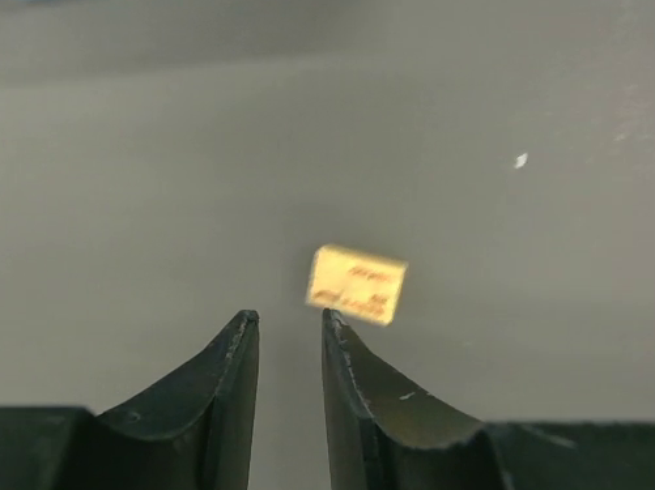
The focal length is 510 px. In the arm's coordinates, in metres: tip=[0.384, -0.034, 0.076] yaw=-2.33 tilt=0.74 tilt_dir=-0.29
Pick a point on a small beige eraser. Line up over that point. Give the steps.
Small beige eraser: pixel (351, 282)
Where the gripper would land: (336, 284)
Gap right in the picture ≈ 0.005 m
Gap up in the picture ≈ 0.001 m
Picture right, in the arm's axes = (cos(yaw), sin(yaw)) = (cos(-2.33), sin(-2.33)) = (-0.688, -0.725)
Picture up, in the arm's axes = (-sin(yaw), cos(yaw)) = (0.725, -0.688)
Move = gap right × picture right + gap up × picture up = 0.005 × (-0.688, -0.725) + 0.001 × (0.725, -0.688) = (-0.003, -0.004) m
Goal = tip + move = (0.384, -0.034) + (-0.003, -0.004) = (0.381, -0.038) m
Distance to move = √((-0.003)² + (-0.004)²) = 0.005 m
Lined up to begin with (within 0.02 m)? 0.005 < 0.02, so yes
